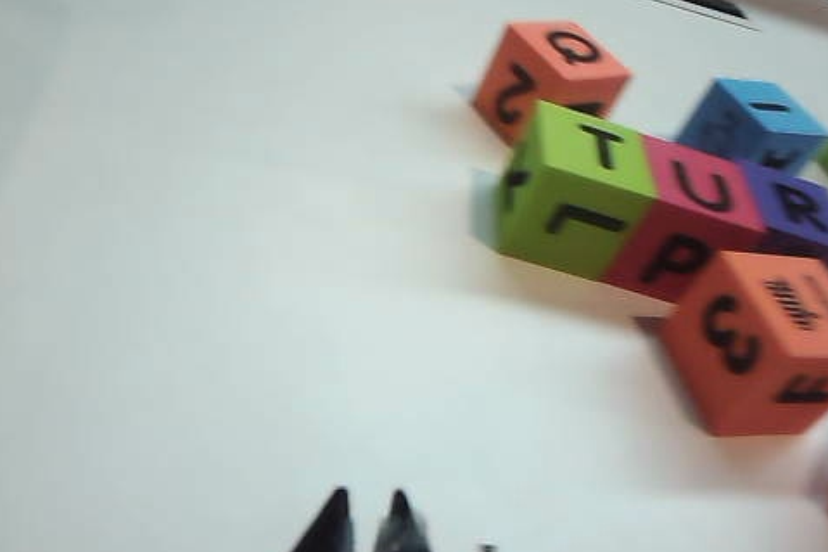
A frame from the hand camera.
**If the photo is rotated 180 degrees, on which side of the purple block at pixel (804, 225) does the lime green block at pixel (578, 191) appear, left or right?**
Right

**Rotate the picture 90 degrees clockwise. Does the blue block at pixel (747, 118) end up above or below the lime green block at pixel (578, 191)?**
Below

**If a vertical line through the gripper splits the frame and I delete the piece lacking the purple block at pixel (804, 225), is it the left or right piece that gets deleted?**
Left

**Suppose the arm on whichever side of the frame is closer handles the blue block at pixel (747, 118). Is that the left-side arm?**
No

